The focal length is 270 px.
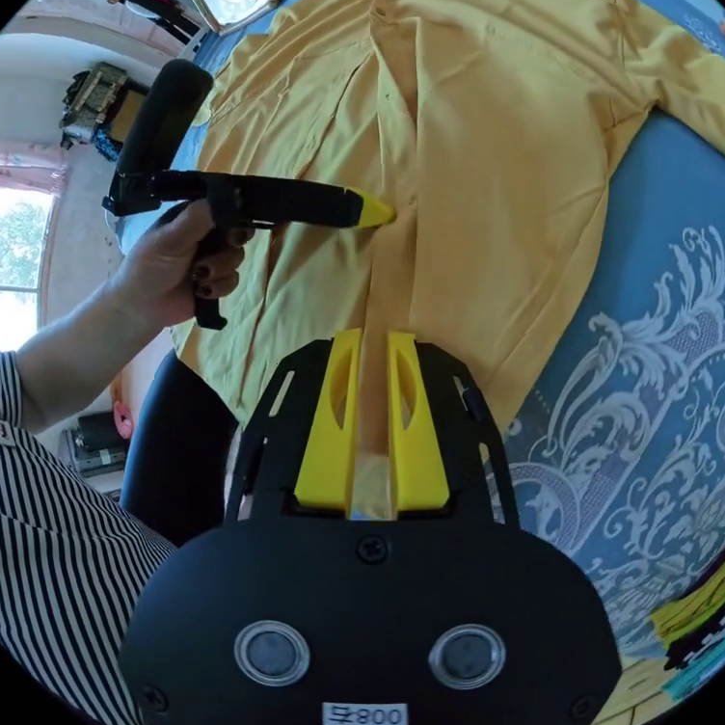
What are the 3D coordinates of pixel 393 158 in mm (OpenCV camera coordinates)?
(26, -177, 193)

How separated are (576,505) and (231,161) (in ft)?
1.91

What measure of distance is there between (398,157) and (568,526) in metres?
0.34

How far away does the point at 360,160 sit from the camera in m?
0.22

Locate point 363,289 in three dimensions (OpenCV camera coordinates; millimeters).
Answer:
(1, -61, 221)

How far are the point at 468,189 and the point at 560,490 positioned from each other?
0.23 m

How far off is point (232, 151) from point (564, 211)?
44.9cm

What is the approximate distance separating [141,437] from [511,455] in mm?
575

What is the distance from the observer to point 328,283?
0.796 feet

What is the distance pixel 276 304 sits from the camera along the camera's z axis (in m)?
0.28

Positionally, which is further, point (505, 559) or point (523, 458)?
point (523, 458)

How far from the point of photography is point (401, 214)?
194 millimetres

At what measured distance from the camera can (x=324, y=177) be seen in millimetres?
237

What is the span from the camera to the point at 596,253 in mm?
134

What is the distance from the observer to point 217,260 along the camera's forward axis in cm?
16.7

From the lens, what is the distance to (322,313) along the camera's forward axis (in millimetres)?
248

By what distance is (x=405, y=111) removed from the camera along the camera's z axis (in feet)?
0.58

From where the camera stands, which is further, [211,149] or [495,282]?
[211,149]

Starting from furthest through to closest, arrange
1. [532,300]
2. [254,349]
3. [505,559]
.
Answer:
[254,349] → [532,300] → [505,559]

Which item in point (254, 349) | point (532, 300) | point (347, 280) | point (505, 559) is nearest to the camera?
point (505, 559)

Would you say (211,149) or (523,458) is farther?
(211,149)

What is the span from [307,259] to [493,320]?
0.600 feet

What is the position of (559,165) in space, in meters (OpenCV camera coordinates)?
(0.141, -0.139, 0.129)
